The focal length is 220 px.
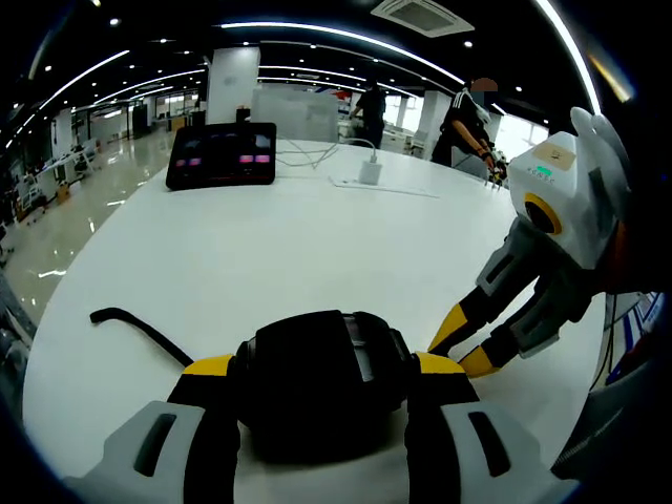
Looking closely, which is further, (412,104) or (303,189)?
(412,104)

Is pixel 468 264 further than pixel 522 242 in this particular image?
Yes

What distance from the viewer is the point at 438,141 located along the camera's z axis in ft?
4.278

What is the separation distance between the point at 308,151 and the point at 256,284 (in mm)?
665

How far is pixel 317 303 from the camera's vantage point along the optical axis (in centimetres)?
20.2

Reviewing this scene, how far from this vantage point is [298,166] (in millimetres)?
557

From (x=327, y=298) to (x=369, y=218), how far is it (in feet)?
0.632

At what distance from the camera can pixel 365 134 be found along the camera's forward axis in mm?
2472

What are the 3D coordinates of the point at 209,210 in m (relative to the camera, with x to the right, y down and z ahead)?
(-0.192, -0.072, 0.309)

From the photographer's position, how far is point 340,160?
2.279 feet

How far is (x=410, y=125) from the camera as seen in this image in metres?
5.223

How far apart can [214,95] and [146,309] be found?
4.986 m

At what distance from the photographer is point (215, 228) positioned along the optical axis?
0.273m

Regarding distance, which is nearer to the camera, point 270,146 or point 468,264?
point 468,264

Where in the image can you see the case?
(320, 383)

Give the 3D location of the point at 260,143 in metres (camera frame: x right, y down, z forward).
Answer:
(-0.147, -0.236, 0.408)

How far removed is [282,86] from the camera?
190.37 inches

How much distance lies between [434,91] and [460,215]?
6.420 metres
